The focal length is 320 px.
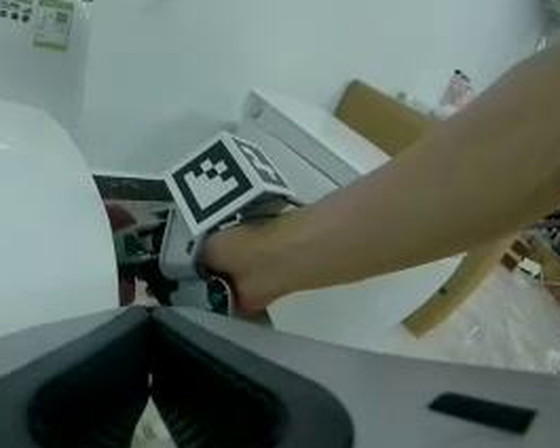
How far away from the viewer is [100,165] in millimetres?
864

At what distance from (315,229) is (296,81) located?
107.2 centimetres

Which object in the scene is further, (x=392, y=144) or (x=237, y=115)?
(x=392, y=144)

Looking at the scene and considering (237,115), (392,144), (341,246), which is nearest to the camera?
(341,246)

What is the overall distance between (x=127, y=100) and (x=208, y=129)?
0.322 m

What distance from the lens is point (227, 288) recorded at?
0.258 metres

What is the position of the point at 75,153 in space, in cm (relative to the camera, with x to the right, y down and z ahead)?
(-21.2, -7.0, 28.4)

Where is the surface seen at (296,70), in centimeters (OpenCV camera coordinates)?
(9.0, -55.3, 113.7)

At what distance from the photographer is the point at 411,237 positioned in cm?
22.5

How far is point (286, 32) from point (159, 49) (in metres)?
0.467

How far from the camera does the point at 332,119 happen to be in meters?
1.153

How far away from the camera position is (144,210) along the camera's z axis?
104.4 centimetres

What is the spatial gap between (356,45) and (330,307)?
1031mm

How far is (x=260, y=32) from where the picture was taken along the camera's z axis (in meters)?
0.928

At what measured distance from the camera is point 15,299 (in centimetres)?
15.3

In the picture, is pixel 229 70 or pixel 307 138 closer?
pixel 307 138

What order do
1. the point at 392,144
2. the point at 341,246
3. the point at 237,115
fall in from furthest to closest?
the point at 392,144
the point at 237,115
the point at 341,246

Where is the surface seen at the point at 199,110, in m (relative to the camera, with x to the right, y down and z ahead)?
(-0.244, -0.364, 0.973)

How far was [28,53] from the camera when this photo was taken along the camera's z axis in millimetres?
304

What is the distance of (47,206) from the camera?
21.6cm

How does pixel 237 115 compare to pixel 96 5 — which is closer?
pixel 96 5

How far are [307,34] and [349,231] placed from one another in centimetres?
106.0

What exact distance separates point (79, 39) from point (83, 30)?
0.048 ft
